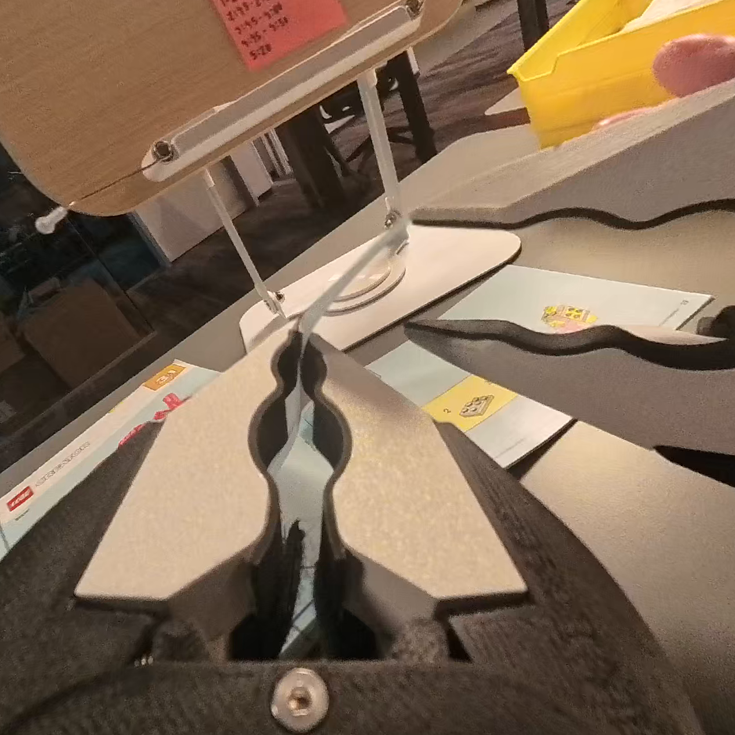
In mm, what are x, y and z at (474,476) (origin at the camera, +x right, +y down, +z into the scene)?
(18, 20, 86)

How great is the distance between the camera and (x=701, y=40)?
112mm

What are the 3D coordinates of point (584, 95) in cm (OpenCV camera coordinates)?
(14.4, -18.5, 35.2)

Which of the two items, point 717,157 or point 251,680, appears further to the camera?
point 717,157

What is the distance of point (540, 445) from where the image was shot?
214 mm

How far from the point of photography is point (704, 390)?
108 mm

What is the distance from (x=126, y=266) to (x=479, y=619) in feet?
13.981

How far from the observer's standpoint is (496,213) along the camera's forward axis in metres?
0.110

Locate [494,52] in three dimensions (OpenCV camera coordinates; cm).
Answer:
(107.2, -279.2, 447.2)

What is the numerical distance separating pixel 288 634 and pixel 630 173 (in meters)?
0.183

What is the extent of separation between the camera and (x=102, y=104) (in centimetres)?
27.2

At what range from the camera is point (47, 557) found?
0.062 m

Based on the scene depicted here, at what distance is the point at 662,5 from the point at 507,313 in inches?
11.97

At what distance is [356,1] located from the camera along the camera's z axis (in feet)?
1.064

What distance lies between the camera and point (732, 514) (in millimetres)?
173

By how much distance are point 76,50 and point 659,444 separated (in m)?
0.349

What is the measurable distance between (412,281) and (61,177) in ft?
0.827

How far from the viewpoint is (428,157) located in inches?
96.27

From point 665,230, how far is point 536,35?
592mm

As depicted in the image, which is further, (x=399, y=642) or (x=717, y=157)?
(x=717, y=157)
